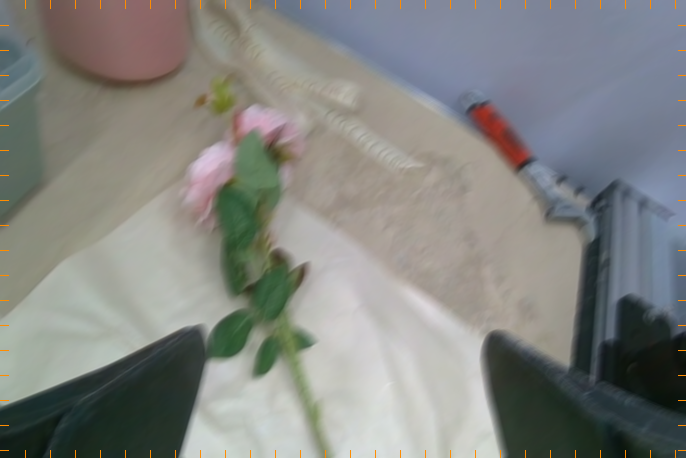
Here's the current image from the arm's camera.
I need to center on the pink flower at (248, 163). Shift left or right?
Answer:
left
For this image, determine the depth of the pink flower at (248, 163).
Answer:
371 mm
